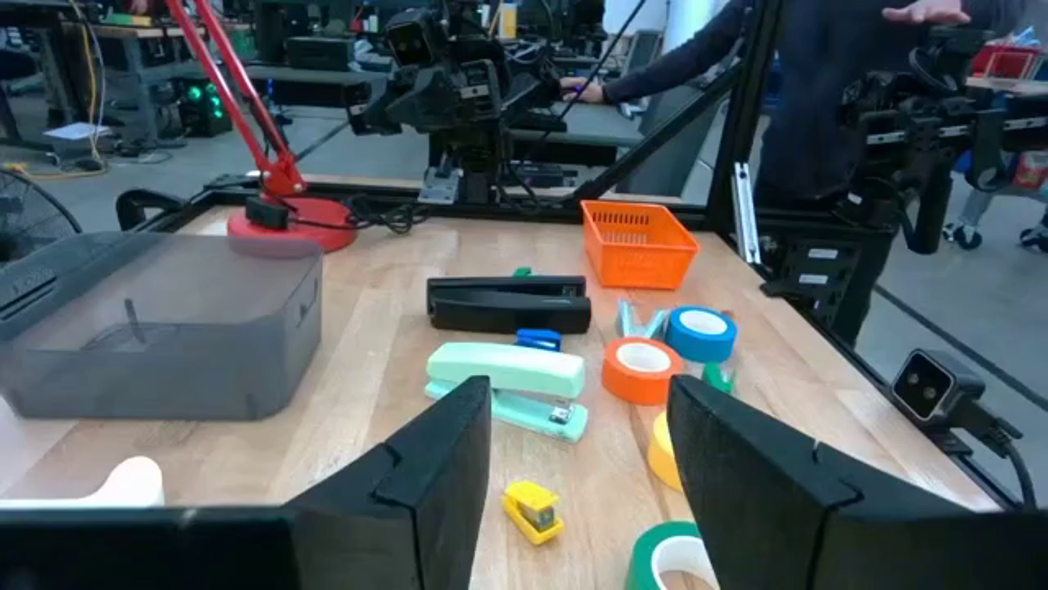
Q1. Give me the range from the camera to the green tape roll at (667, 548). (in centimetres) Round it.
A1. The camera is 27cm from the green tape roll at (667, 548).

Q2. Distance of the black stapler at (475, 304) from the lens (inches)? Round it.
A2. The camera is 19in from the black stapler at (475, 304).

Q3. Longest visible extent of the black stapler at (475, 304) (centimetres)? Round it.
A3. It measures roughly 15cm.

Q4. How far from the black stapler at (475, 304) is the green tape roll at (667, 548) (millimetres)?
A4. Roughly 267mm in a straight line.

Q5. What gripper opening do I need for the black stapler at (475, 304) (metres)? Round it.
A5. Roughly 0.05m.

